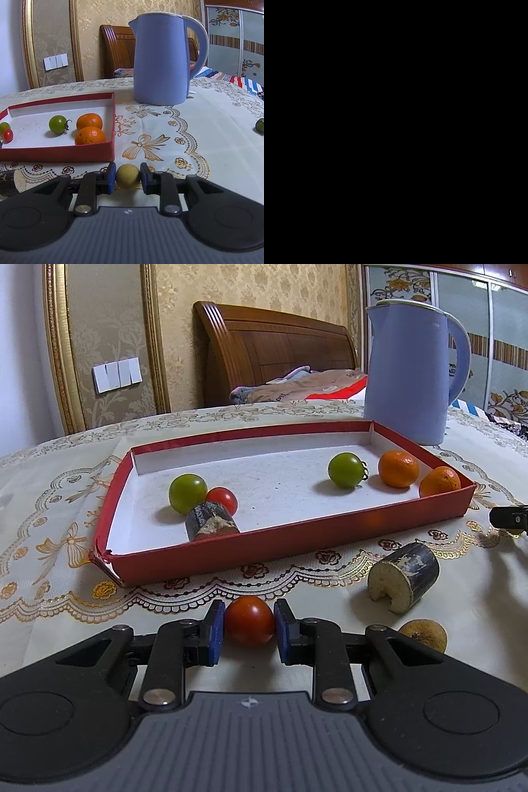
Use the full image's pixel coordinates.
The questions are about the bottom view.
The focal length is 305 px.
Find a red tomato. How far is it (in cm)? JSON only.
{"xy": [249, 620], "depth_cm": 13.5}
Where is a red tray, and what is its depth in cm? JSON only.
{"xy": [292, 543], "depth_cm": 20.2}
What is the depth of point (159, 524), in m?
0.26
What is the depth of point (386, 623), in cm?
16.2
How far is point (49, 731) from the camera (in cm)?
4.1
